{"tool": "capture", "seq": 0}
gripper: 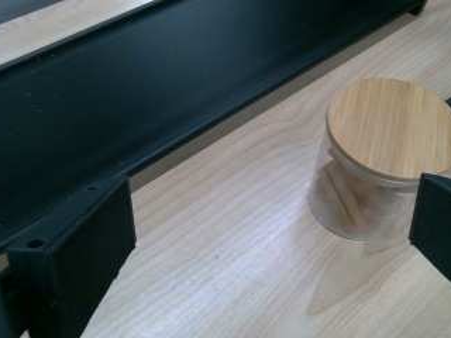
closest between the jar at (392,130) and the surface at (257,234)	The jar at (392,130).
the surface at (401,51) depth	11.2 in.
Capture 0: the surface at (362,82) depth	6.0 in.
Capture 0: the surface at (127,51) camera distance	11.8 in.
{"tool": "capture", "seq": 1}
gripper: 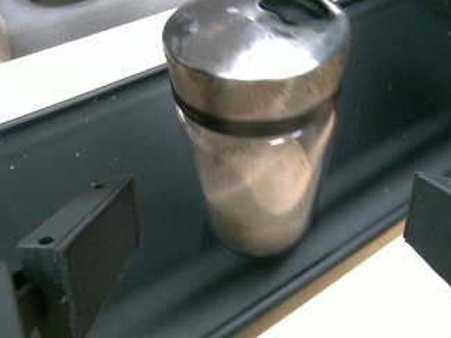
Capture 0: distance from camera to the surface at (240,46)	11.5 in.
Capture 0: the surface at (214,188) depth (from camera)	8.5 in.
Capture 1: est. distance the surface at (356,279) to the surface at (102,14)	70.1 in.
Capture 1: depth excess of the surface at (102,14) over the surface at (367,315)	56.1 in.
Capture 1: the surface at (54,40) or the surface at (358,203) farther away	The surface at (54,40).
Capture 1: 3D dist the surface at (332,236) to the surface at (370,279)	1.1 in.
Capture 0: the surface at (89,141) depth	9.5 in.
